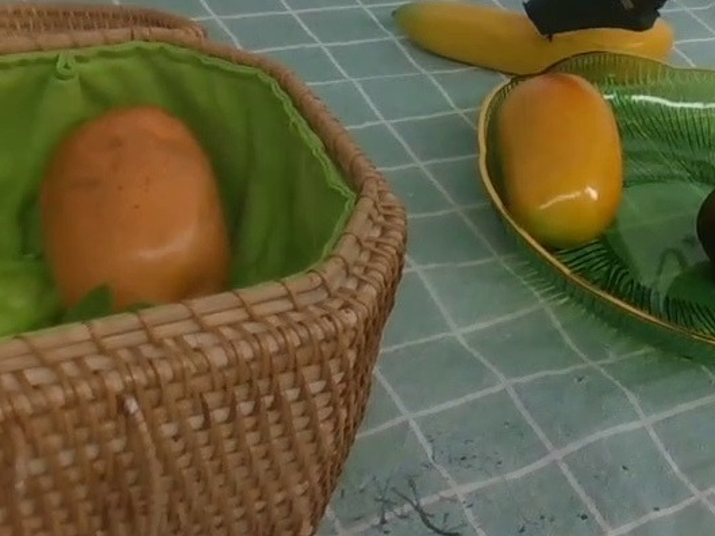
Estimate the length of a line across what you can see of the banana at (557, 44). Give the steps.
Physical size: about 16.5 cm
Endpoints: (401, 29), (666, 55)
Size in the image = sqrt((666 - 401)^2 + (55 - 29)^2) = 266 px
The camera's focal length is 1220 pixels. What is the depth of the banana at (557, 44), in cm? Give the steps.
Distance = focal length * physical size / size in the image = 1220 * 16.5 / 266 = 75.7 cm
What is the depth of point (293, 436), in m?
0.379
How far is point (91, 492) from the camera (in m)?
0.339
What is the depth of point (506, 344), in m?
0.559
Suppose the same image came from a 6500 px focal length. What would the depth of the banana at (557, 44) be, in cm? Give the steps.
Distance = focal length * physical size / size in the image = 6500 * 16.5 / 266 = 403.2 cm
